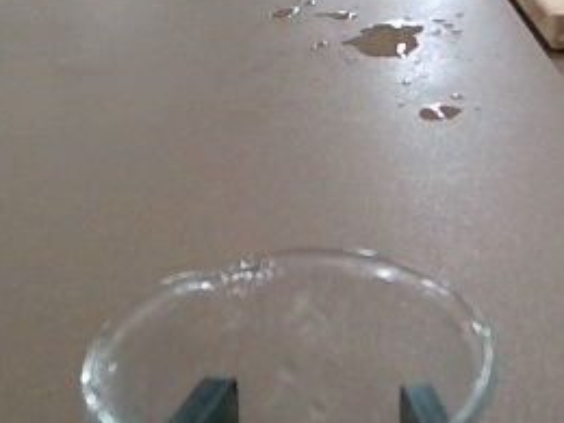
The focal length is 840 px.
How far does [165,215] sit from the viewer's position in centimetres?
26.7

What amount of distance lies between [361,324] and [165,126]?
210mm

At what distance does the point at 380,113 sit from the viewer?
12.54 inches

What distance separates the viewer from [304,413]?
5.63 inches

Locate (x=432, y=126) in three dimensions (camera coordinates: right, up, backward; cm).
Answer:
(5.5, 3.1, -30.3)

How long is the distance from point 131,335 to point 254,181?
0.15 meters

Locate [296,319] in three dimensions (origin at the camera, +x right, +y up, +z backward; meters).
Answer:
(0.003, -0.017, -0.140)

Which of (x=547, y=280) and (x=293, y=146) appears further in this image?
(x=293, y=146)

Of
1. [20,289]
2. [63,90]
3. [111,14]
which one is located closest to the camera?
[20,289]

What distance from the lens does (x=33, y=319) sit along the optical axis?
0.745 ft

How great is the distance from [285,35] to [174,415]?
31.0 cm

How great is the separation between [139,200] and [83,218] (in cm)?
1.8

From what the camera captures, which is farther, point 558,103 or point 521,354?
point 558,103

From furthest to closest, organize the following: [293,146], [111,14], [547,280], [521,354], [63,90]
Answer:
[111,14], [63,90], [293,146], [547,280], [521,354]

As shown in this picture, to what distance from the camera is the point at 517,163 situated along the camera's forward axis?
268 millimetres

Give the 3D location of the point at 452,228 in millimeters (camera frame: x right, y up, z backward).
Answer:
(49, -5, -238)

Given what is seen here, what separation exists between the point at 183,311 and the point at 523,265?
11.3cm

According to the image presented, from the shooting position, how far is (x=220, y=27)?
0.45 meters

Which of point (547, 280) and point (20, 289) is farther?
point (20, 289)

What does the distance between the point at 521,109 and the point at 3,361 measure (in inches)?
7.70

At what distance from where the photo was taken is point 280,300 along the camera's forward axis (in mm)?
140

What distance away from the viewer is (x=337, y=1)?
46.8cm

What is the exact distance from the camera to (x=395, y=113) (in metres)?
0.32
